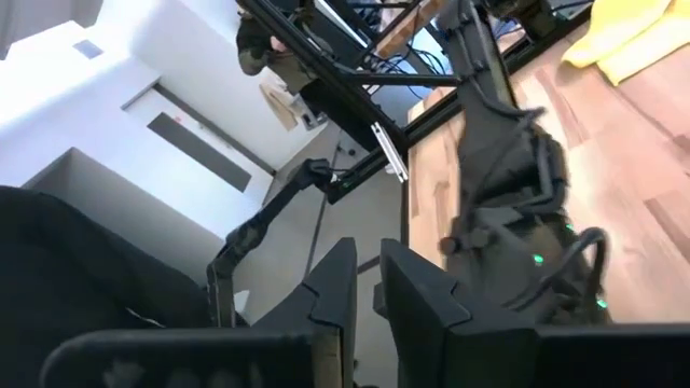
The estimated depth of pixel (55,168) from the camera is 3.35 meters.
The actual distance between pixel (171,171) and pixel (212,26) is close to 1.73 meters.
From where the picture was taken, pixel (212,26) is about 4.00 meters away.
Pixel (153,197) is more remote from the camera than pixel (625,41) by 3.20 meters.
